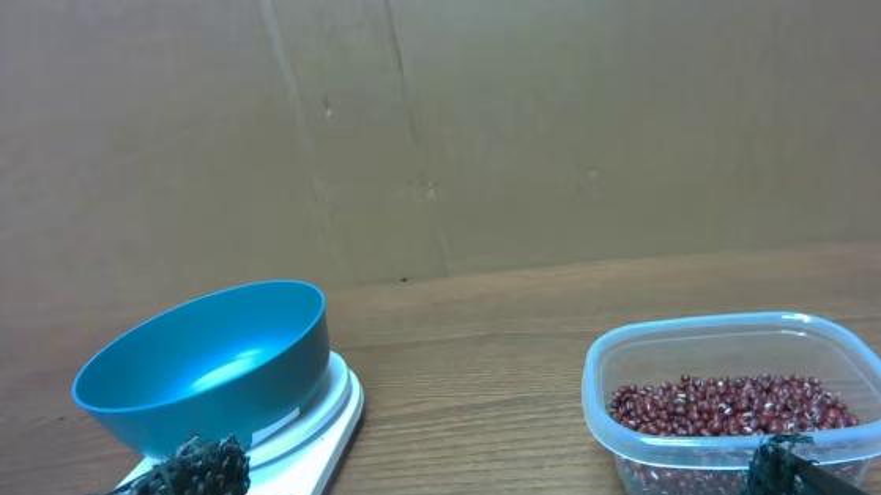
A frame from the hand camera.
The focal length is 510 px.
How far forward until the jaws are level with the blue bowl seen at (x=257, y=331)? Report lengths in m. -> Around 0.310 metres to go.
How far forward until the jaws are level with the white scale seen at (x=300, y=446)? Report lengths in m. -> Around 0.203 metres to go.
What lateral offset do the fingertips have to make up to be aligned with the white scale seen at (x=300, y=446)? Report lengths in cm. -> Just about 14.1 centimetres to the left.
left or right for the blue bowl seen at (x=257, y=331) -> Should be left.
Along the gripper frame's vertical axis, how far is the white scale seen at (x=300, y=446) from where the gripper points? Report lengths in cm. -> It's 18.2 centimetres down in the gripper's frame.
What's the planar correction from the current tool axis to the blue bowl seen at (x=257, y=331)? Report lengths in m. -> It's 0.212 metres to the left and 0.152 metres down.
